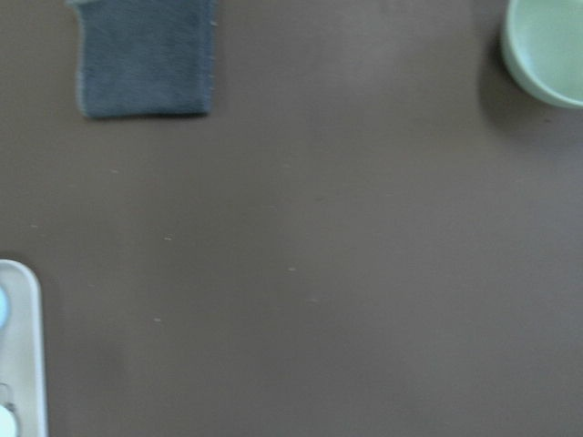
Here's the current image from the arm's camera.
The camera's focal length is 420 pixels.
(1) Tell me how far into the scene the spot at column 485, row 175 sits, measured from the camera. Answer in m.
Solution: 0.376 m.
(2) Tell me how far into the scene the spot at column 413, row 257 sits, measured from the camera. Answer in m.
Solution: 0.380 m.
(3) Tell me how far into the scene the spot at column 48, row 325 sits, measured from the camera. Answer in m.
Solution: 0.407 m.
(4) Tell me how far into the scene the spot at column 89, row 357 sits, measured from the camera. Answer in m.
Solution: 0.403 m.
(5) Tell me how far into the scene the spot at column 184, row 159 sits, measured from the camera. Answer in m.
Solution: 0.398 m.
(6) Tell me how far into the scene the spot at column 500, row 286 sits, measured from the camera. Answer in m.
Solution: 0.373 m.
